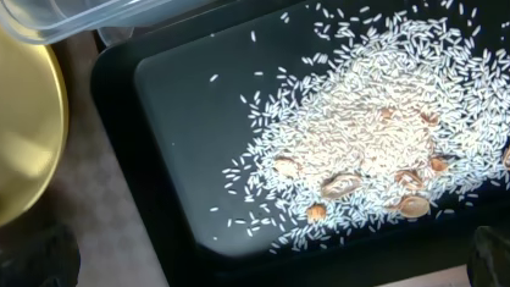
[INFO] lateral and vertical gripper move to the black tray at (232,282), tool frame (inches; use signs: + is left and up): [+1.1, -6.2]
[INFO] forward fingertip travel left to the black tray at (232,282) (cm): 13.8
